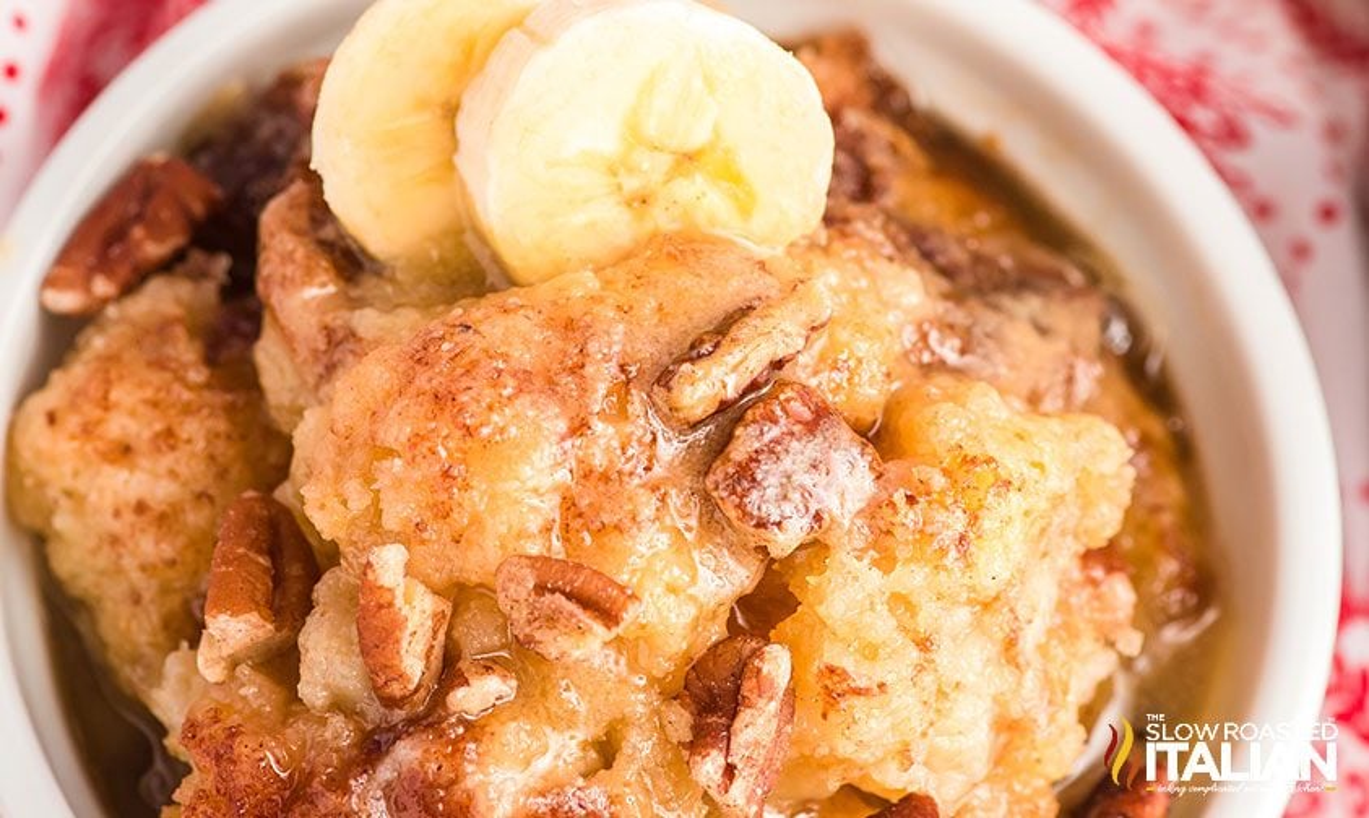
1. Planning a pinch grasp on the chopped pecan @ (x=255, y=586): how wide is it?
0.9 cm.
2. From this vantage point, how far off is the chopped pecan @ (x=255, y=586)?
18.5 cm.
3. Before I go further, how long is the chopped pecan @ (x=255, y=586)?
1.6 cm.
